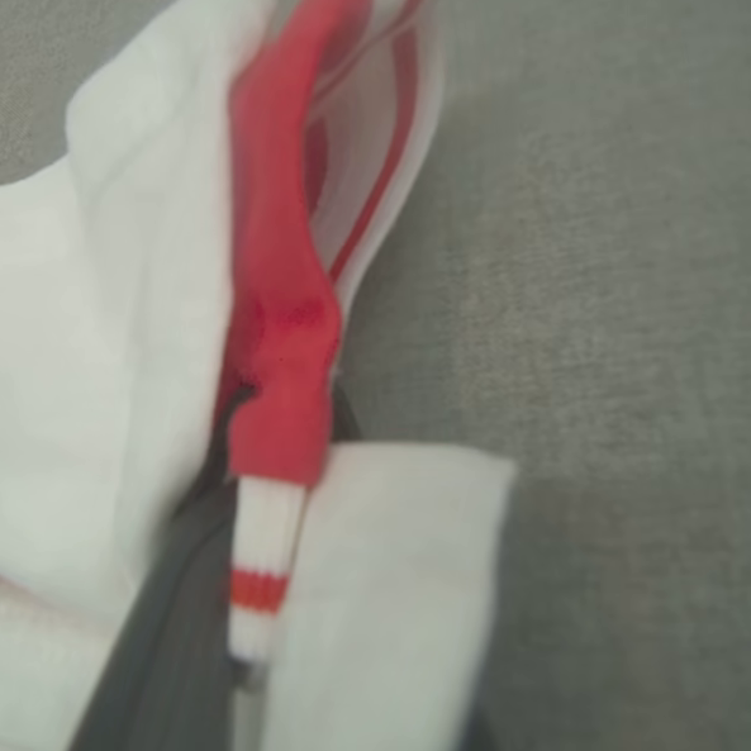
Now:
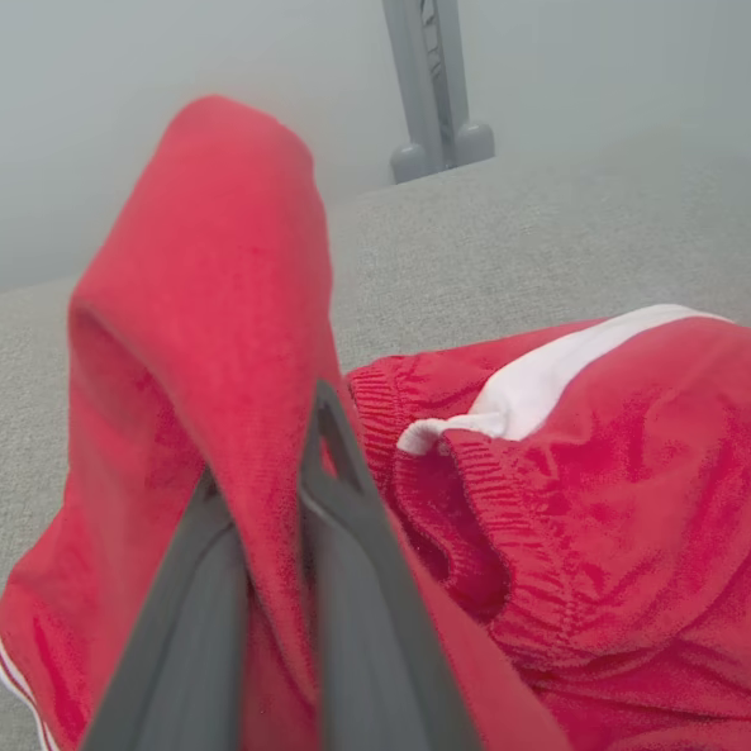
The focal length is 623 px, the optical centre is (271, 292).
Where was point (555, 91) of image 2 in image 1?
out of view
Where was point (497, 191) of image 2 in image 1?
out of view
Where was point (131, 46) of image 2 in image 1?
out of view
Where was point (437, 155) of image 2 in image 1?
out of view
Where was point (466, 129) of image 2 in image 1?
out of view
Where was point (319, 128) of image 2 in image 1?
out of view
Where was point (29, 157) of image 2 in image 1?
out of view
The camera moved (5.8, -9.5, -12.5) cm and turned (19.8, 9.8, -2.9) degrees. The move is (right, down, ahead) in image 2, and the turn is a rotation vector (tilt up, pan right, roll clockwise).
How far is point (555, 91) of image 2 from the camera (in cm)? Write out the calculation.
In image 1: out of view, so can't triangulate
Estimated depth ≈ 62.0 cm
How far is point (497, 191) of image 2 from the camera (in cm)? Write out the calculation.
In image 1: out of view, so can't triangulate
Estimated depth ≈ 37.5 cm
